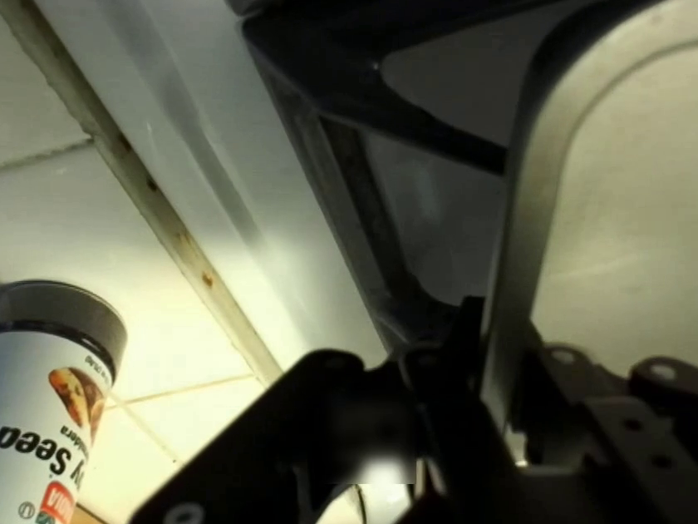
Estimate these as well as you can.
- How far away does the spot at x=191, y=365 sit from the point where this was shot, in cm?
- 24.0 centimetres
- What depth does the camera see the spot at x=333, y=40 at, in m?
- 0.153 metres
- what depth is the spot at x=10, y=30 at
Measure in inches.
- 5.8 inches
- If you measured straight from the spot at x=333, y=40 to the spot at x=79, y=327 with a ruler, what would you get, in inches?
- 4.8 inches
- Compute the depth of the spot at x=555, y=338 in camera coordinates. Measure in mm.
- 177 millimetres
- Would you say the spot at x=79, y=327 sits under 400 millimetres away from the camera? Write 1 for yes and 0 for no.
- 1
